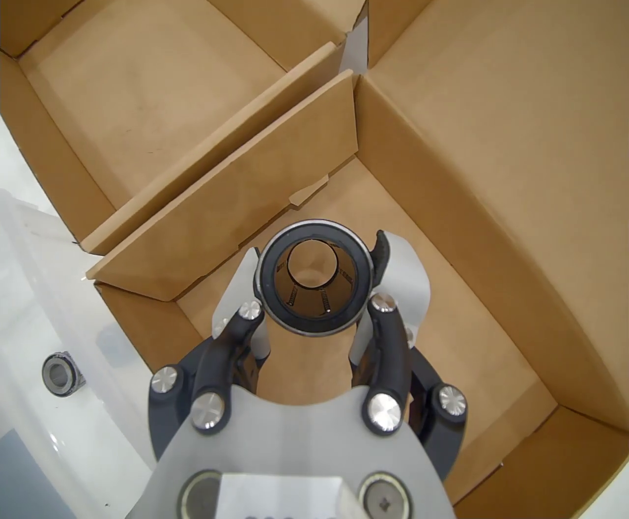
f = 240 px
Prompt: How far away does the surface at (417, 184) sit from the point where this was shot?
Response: 15.6 centimetres

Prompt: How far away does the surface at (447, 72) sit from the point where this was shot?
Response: 11.4 centimetres

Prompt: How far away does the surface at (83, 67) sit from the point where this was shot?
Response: 21.7 centimetres

